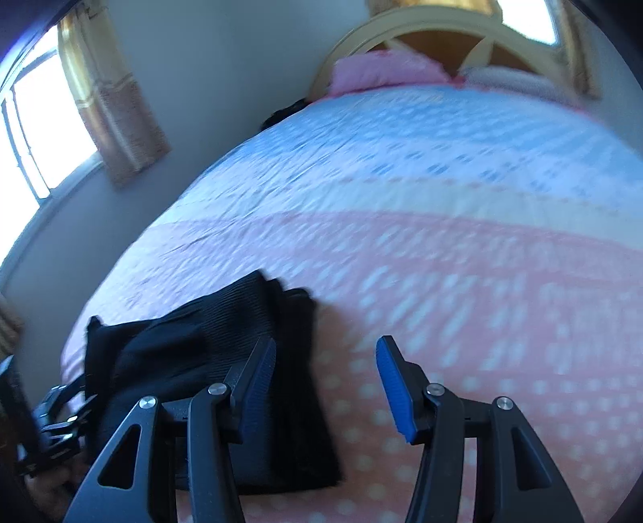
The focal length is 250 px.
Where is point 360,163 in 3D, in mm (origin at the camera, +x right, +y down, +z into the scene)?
(54, -163, 328)

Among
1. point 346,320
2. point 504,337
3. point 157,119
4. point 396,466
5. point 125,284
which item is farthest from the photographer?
point 157,119

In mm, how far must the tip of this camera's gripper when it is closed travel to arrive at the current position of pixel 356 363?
33

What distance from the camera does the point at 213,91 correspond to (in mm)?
1210

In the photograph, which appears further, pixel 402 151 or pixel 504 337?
pixel 402 151

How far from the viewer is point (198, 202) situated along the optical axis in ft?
1.452

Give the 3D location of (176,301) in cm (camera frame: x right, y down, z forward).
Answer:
(-16.8, 2.9, 24.7)

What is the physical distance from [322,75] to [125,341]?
178.7 centimetres

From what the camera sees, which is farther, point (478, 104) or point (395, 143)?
point (478, 104)

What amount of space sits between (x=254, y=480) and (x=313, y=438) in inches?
1.68

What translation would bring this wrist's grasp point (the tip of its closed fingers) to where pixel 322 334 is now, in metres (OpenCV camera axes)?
(-0.002, 0.004, 0.041)

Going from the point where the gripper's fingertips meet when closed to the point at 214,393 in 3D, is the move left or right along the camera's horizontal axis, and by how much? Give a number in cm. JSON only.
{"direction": "left", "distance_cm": 3.7}

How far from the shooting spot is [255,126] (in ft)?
5.305

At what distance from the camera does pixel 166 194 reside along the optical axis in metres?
1.138

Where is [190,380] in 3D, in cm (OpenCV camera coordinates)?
(-8.8, 6.9, 13.7)

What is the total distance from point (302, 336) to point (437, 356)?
89 mm

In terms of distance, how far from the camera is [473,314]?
14.2 centimetres

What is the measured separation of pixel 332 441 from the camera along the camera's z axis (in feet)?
0.386

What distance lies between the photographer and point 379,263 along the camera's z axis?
19.7cm

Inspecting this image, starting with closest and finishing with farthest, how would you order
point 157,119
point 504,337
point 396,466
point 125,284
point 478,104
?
point 396,466, point 504,337, point 125,284, point 478,104, point 157,119

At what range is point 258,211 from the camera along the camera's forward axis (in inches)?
12.64

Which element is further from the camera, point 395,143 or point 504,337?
point 395,143

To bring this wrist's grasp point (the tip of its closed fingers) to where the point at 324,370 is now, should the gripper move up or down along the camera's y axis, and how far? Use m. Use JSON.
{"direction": "down", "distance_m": 0.024}

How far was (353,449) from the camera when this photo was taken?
0.367 feet

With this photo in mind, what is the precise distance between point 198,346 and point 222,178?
1.535ft

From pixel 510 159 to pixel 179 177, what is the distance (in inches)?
59.42

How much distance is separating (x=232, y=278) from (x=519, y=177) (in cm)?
36.7
